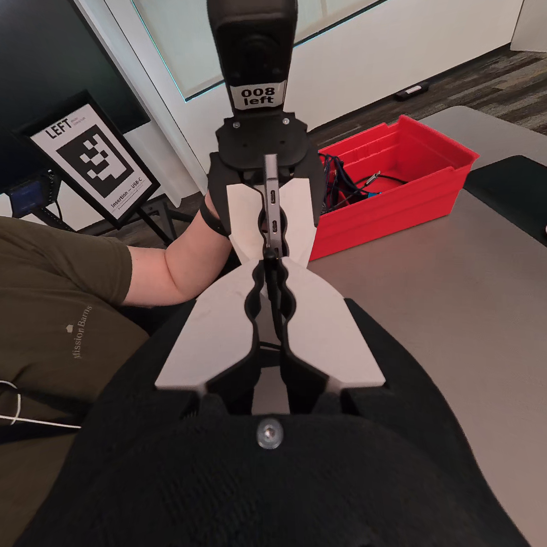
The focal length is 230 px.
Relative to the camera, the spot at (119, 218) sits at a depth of 0.759 m.
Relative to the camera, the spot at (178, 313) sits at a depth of 0.088 m.
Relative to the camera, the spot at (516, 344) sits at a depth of 0.256 m.
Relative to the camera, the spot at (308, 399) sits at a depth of 0.280 m.
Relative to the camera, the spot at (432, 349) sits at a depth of 0.280 m.
